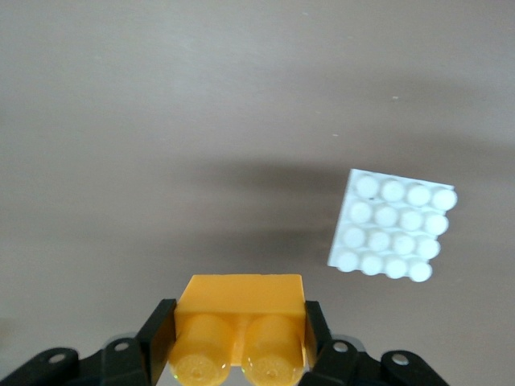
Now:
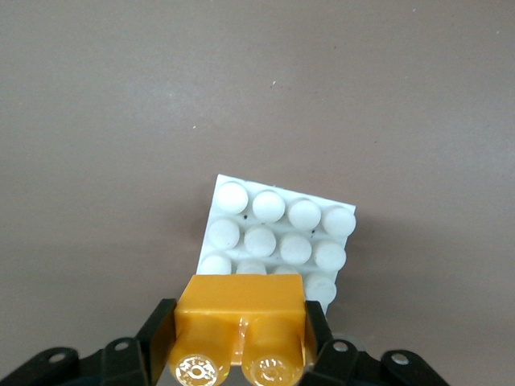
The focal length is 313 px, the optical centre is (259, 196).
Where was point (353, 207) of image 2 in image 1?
[453, 186]
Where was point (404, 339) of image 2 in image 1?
[485, 282]
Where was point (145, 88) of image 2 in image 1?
[301, 108]
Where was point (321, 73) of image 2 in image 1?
[434, 87]
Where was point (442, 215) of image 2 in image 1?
out of view
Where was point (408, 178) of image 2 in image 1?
[497, 163]
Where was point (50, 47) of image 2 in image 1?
[232, 83]
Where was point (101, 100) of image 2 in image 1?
[269, 120]
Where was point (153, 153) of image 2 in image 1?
[306, 156]
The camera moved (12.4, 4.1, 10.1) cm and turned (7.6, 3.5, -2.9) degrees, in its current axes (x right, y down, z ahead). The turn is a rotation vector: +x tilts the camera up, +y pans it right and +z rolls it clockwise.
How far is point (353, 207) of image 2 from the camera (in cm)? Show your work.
Same point in image 1: (453, 186)
Lens distortion: small
Without the rotation = (453, 186) rotated by (-7.6, -3.5, 2.9) degrees = (428, 236)
Parallax in x = 428 - 353 = 75 px
Pixels from centre = 428 - 259 = 169 px
Depth = (focal length · move right - pixels from centre · move ahead) / parallax = (313 · 12.4 - 169 · 10.1) / 75 = (3881.2 - 1706.9) / 75 = 2174.3 / 75 = 29.0 cm
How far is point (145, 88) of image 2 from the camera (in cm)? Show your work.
Same point in image 1: (301, 108)
Lens distortion: small
Without the rotation = (301, 108) rotated by (-7.6, -3.5, 2.9) degrees = (284, 154)
Parallax in x = 284 - 145 = 139 px
Pixels from centre = 284 - 259 = 25 px
Depth = (focal length · move right - pixels from centre · move ahead) / parallax = (313 · 12.4 - 25 · 10.1) / 139 = (3881.2 - 252.5) / 139 = 3628.7 / 139 = 26.1 cm
